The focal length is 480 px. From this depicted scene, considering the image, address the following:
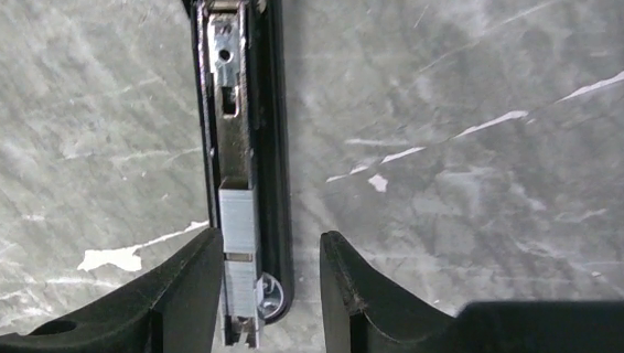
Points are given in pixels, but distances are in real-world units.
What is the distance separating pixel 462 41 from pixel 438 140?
1.54 inches

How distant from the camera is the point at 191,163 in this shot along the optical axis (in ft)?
0.671

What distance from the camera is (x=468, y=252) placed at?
0.215 meters

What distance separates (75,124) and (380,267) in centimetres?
14.9

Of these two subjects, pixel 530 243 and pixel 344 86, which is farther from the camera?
pixel 530 243

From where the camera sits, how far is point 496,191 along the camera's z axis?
20.2 centimetres

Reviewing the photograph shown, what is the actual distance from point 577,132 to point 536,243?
0.166 ft

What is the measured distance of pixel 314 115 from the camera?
193mm

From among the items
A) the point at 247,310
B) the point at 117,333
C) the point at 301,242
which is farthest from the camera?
the point at 301,242

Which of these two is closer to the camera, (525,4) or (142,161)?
(525,4)

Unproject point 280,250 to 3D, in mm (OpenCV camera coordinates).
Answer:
(-14, 32, 204)

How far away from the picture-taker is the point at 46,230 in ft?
0.733

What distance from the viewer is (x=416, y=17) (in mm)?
176

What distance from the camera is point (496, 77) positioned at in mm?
183

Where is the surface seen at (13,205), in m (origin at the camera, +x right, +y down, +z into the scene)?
(-0.142, 0.014, 0.219)

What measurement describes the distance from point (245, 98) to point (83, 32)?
7.6 centimetres

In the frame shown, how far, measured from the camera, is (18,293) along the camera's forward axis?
241 millimetres

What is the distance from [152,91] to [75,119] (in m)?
0.038

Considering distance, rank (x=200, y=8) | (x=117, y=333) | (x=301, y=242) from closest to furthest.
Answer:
(x=117, y=333) → (x=200, y=8) → (x=301, y=242)

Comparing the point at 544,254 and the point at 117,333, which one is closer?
the point at 117,333

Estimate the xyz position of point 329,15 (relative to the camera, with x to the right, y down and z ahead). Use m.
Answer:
(0.006, -0.059, 0.177)

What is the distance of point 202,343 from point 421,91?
12.4 cm

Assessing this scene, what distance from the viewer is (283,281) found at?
0.211 m
